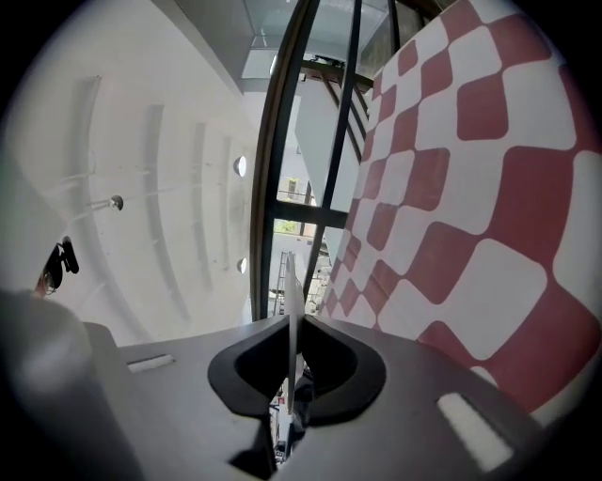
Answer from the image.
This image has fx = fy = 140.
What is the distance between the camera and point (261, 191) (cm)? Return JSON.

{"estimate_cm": 40.8}

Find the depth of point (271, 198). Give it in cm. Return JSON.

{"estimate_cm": 42.8}

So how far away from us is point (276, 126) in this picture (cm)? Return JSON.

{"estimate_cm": 34.1}

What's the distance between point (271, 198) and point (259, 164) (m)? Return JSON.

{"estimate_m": 0.109}

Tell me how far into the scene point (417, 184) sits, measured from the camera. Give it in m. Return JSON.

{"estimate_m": 0.159}

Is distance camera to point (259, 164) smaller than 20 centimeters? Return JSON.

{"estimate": false}

